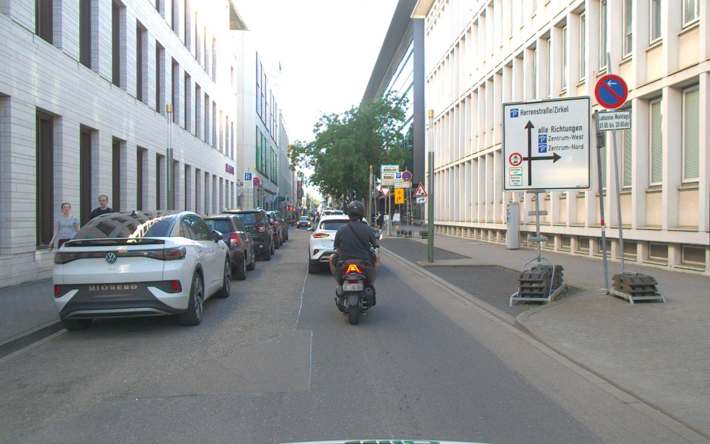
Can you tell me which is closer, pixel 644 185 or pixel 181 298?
pixel 181 298

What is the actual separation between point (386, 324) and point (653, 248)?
8911 mm

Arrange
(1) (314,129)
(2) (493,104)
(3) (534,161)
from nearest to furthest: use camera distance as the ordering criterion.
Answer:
(3) (534,161) < (2) (493,104) < (1) (314,129)

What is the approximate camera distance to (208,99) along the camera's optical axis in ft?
110

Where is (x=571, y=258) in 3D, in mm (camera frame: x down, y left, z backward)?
(1109, -6067, -17236)

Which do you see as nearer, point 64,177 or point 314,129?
point 64,177

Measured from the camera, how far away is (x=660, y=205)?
13848 mm

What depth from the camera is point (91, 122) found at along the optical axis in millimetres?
16066

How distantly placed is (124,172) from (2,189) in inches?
286

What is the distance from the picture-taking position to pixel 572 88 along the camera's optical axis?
59.1 feet

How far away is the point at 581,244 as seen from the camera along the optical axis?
18.0 metres

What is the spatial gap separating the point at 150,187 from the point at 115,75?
13.9 feet

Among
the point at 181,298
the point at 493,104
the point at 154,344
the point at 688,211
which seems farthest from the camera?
the point at 493,104

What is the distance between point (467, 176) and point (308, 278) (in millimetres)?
18470

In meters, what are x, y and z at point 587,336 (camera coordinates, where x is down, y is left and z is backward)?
(1.43, -2.88, -7.61)

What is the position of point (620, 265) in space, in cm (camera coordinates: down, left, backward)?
(110, -643, -1477)

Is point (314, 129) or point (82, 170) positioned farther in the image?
point (314, 129)

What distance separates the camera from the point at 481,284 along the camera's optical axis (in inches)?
515

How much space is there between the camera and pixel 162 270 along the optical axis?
7.73 meters

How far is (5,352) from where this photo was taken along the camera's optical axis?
687 centimetres

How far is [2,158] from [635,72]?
1422cm

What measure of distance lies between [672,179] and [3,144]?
1402 cm

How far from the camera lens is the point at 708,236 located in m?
11.8
